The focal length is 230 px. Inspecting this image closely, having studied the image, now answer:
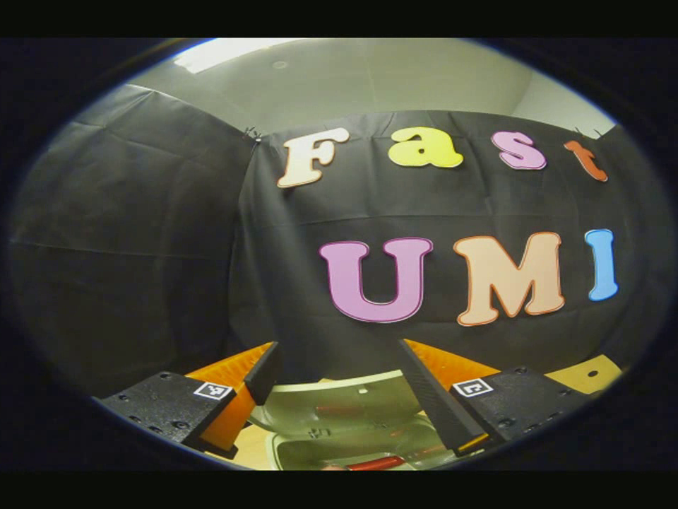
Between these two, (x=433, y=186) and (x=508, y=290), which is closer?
(x=508, y=290)

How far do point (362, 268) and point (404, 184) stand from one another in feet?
1.03

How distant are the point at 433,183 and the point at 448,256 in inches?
9.94

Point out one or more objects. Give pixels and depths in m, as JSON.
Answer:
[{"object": "booth wall", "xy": [171, 268], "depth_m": 0.487}]

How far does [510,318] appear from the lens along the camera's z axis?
451 millimetres

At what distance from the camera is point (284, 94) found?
44.02 inches

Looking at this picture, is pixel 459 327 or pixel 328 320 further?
pixel 328 320

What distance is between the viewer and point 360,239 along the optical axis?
2.075 feet

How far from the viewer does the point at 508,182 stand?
1.648ft

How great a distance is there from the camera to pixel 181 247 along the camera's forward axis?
1.723 feet

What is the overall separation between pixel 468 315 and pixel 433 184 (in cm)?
43.4

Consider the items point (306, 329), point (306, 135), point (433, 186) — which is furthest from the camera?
point (306, 135)

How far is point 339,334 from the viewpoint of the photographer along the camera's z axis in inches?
25.61

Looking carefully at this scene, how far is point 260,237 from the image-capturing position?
762mm

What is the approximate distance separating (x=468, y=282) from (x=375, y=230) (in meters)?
0.30

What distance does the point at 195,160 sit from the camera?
568mm

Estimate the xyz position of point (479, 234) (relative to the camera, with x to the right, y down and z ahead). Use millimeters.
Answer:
(381, -63, 513)

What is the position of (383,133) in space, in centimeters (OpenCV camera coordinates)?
(16.0, -50.0, 69.1)
